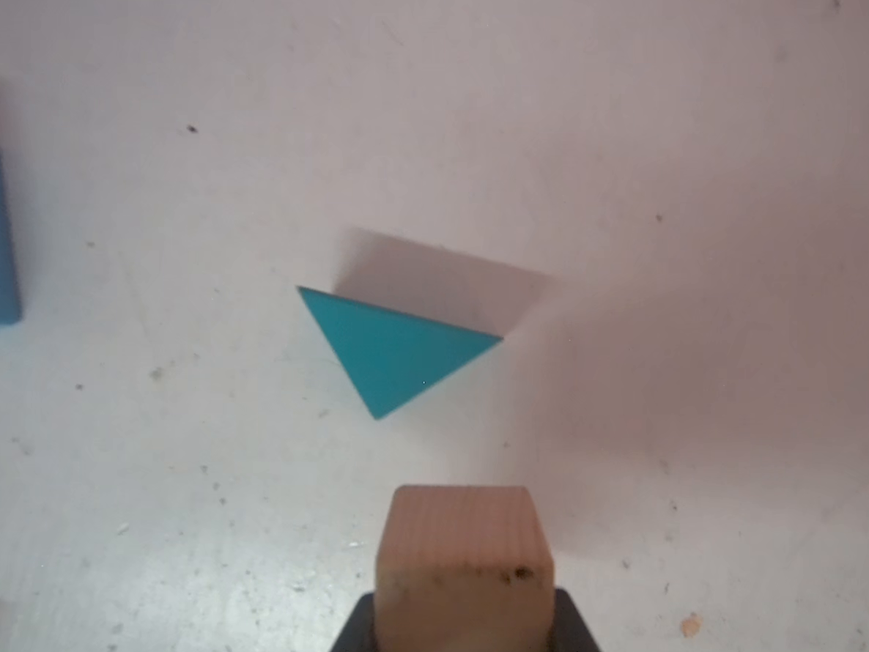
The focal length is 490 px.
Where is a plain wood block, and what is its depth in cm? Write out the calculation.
Pixel: (465, 568)
Edge pixels: (375, 631), (549, 631)
Size in the image = 549 - 375 = 174 px
Real size: about 2.8 cm
Depth = focal length * real size / size in the image = 490 * 2.8 / 174 = 7.9 cm
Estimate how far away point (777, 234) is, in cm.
15.8
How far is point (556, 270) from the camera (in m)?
0.156
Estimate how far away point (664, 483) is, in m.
0.156
